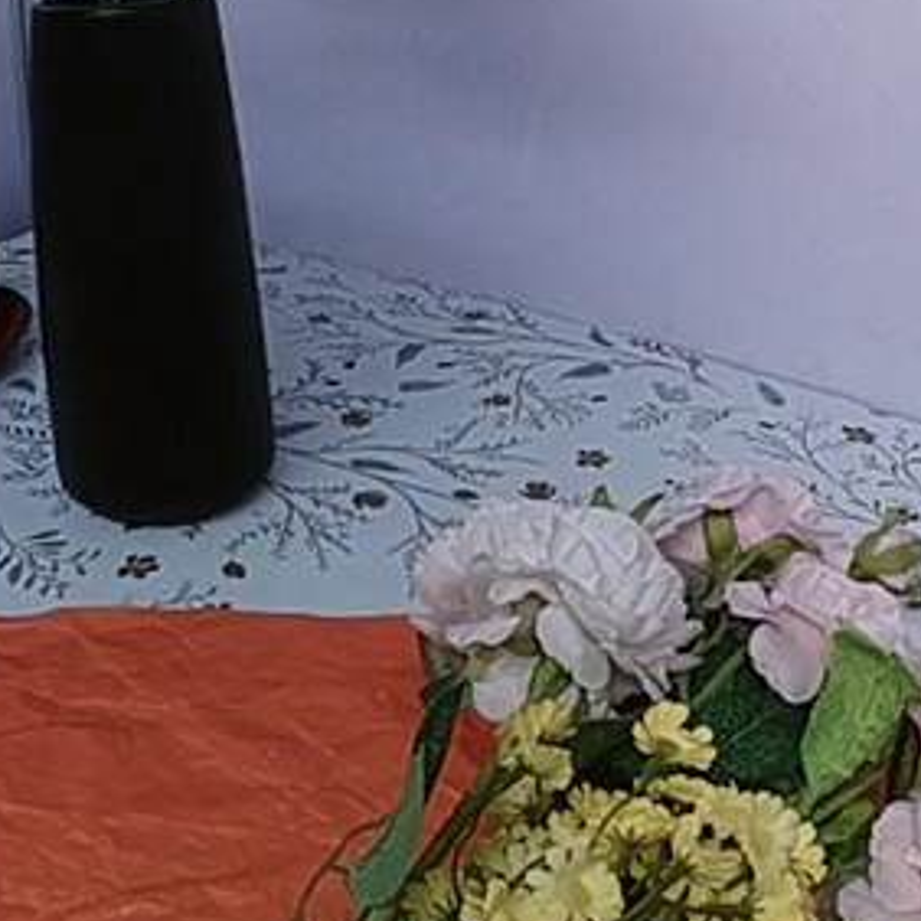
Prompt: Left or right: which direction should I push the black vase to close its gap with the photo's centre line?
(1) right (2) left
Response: 1

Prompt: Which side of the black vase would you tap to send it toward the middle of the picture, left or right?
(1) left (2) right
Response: 1

